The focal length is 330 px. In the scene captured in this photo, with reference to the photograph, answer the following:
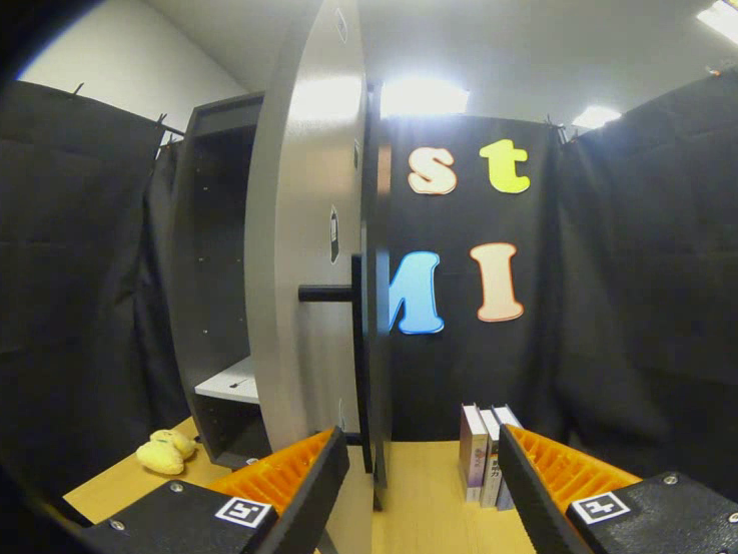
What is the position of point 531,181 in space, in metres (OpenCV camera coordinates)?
(0.569, -0.407, 1.038)

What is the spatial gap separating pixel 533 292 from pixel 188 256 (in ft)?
3.246

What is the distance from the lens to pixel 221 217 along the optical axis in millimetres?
684

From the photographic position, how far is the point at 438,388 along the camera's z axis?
995mm

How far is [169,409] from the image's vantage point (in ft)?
3.294

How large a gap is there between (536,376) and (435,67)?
2.102 m

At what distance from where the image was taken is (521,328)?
97.8 cm

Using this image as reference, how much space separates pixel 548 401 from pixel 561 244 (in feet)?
2.042

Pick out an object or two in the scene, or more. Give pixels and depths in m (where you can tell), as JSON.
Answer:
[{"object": "dark cabinet", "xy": [213, 260], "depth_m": 0.658}, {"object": "small yellow plush toy", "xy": [166, 452]}, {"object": "dark bar handle", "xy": [326, 294]}, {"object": "cabinet door", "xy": [303, 250]}, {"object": "pale shelf", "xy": [230, 383], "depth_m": 0.588}, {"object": "wooden table", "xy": [429, 541]}]

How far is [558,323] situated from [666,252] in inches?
18.20

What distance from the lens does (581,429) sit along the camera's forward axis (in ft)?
2.498

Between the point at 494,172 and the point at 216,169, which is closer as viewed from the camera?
the point at 216,169

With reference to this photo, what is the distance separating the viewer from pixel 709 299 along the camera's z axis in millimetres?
426

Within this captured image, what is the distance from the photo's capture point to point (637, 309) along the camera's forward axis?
66.3 cm

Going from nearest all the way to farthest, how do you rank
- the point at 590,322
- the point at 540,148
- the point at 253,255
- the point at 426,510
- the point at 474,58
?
the point at 253,255
the point at 426,510
the point at 590,322
the point at 540,148
the point at 474,58

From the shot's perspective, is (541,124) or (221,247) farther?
(541,124)

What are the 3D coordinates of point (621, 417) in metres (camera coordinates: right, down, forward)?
(0.677, 0.446, 0.626)

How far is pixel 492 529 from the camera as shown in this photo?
43.1 cm
